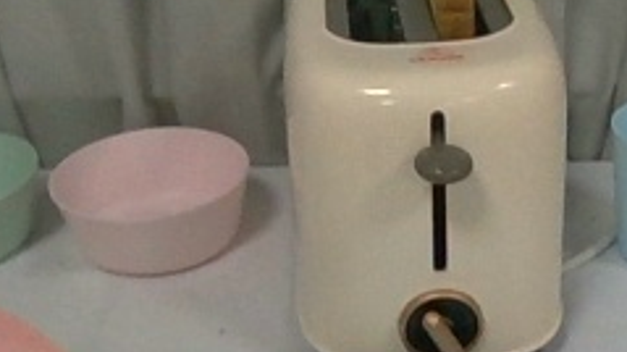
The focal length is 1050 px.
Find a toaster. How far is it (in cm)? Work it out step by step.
Position in the image: (423, 137)
Endpoints: (288, 156), (564, 151)
Apparent size = sqrt((564 - 288)^2 + (156 - 151)^2) = 276 px
Actual size ≈ 12.5 cm
Distance = focal length * actual size / apparent size = 1050 * 12.5 / 276 = 47.6 cm
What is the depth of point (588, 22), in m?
0.657
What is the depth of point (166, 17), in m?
0.641
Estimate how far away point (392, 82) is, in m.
0.448
